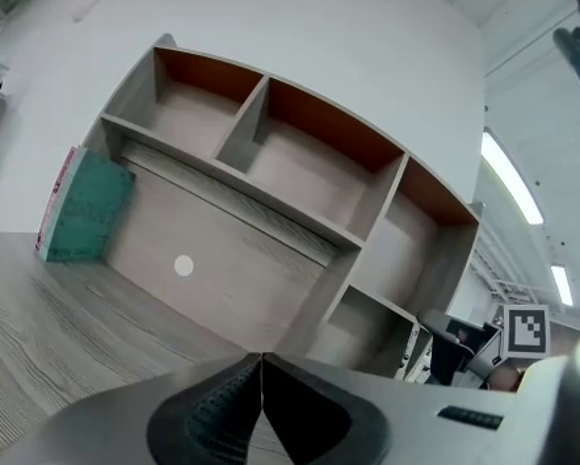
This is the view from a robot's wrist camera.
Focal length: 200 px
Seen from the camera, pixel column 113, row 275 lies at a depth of 36.4 centimeters.
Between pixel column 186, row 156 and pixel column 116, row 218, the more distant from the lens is pixel column 116, row 218.
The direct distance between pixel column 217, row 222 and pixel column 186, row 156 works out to 15.7 centimeters.
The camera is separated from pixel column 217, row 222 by 43.4 centimeters.
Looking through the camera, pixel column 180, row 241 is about 42.0 centimeters away.
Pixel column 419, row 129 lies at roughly 52.5 centimeters from the camera.
